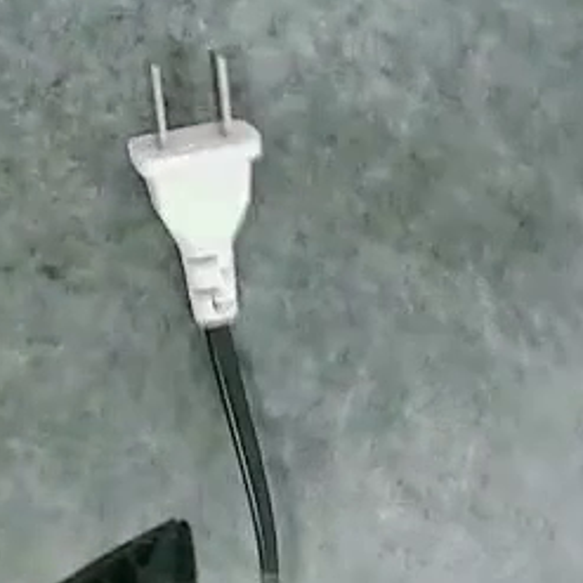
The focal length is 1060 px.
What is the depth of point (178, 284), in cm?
22.2
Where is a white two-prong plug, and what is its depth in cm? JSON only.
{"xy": [194, 166], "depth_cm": 20.2}
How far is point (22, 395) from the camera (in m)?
0.220
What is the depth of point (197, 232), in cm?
21.0
